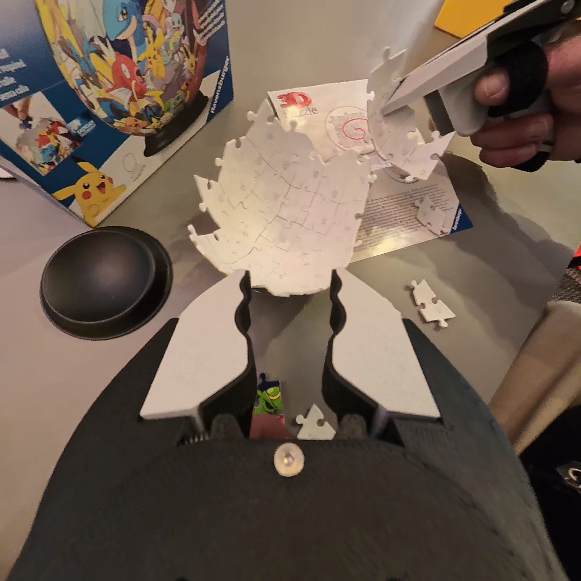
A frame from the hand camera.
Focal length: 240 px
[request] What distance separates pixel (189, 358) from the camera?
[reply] 7.5 cm
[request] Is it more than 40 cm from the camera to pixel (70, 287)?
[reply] No
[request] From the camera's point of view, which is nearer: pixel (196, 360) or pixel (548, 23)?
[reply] Pixel (196, 360)
